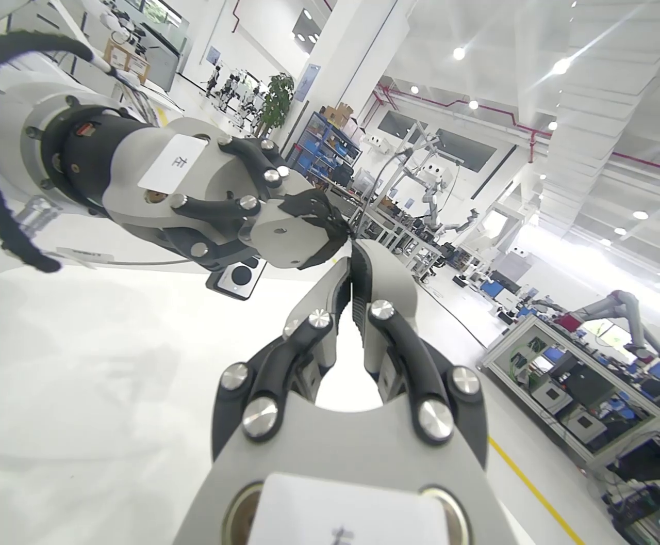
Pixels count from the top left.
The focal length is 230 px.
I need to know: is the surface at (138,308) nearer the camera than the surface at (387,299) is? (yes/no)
no
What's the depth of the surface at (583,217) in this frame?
The camera's distance to the surface at (583,217) comes out to 5.15m.
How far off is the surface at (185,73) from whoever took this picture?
The image puts the surface at (185,73) at a depth of 5.22m.
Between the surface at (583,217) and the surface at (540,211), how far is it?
The distance separating the surface at (540,211) and the surface at (583,217) is roughly 0.79m.
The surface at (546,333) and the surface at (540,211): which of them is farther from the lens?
Of the surface at (546,333) and the surface at (540,211), the one with the larger depth is the surface at (540,211).
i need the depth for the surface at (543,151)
The estimated depth of the surface at (543,151) from the camera is 4.80m.
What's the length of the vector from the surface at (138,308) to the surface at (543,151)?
The surface at (138,308) and the surface at (543,151) are 6.61m apart.
